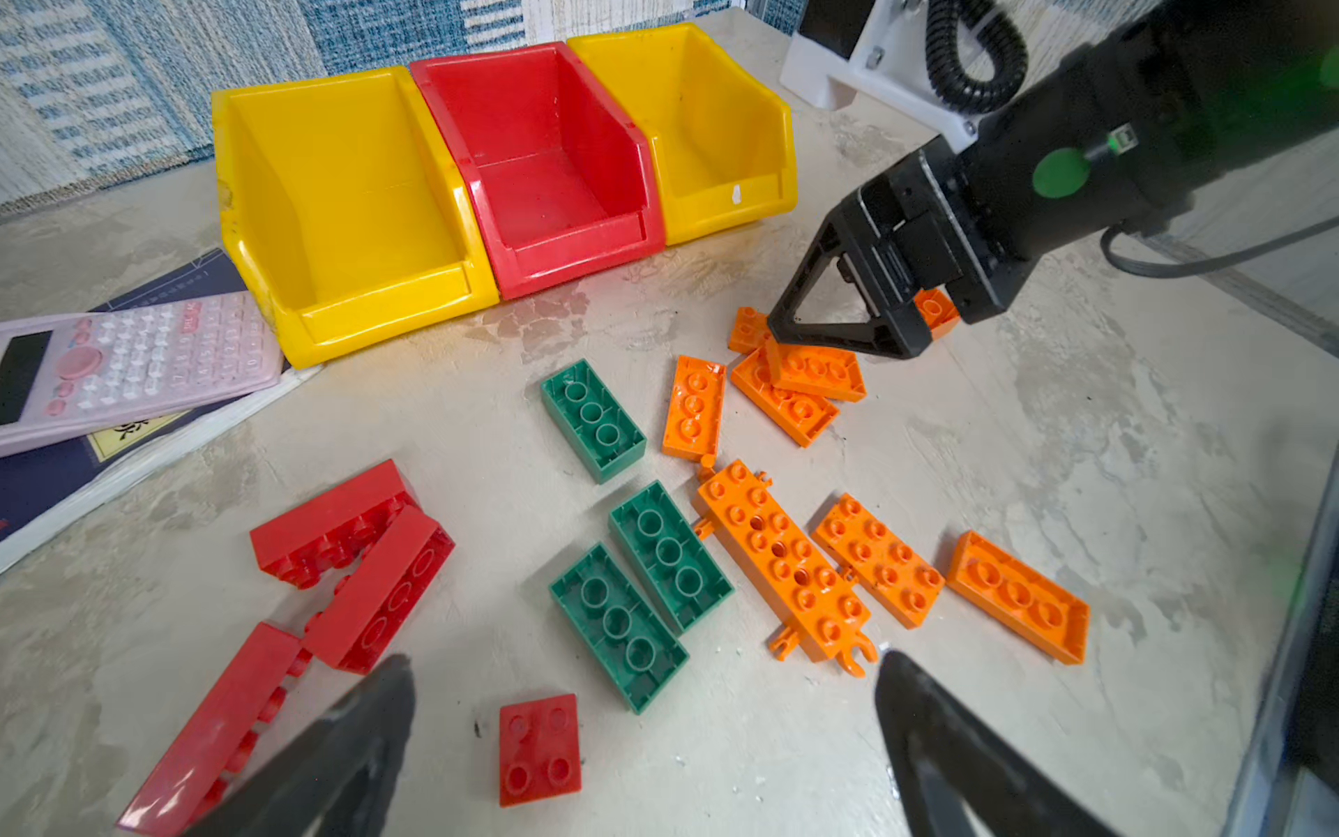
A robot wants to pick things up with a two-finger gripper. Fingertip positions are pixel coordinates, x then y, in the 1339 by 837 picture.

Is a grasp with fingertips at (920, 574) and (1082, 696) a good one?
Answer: No

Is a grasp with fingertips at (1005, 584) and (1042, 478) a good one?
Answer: No

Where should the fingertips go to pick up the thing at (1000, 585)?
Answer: [[995, 644], [1016, 554]]

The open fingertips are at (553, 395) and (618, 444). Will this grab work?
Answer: No

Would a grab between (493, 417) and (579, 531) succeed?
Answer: No

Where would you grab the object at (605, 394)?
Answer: [[553, 454], [628, 406]]

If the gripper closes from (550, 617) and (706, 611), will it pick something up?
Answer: No

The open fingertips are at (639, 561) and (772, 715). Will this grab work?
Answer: No

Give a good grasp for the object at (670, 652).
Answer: [[570, 664], [704, 531]]

